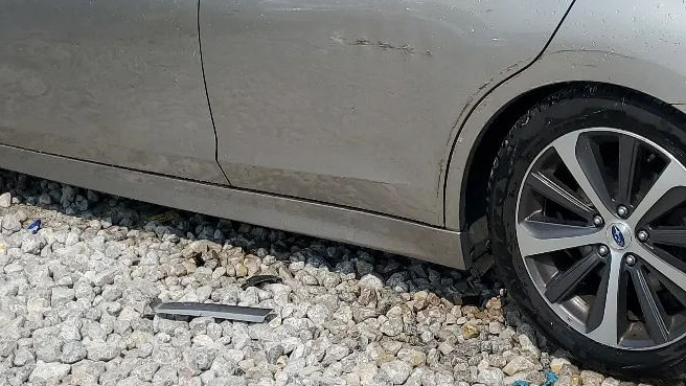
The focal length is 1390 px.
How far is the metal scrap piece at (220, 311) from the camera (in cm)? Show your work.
Endpoints: (152, 309), (273, 314)
Physical span ≈ 35.4 cm
Span in the image = sqrt((273 - 152)^2 + (314 - 309)^2) = 121 px
Depth = focal length * physical span / span in the image = 1390 * 35.4 / 121 = 406.7 cm
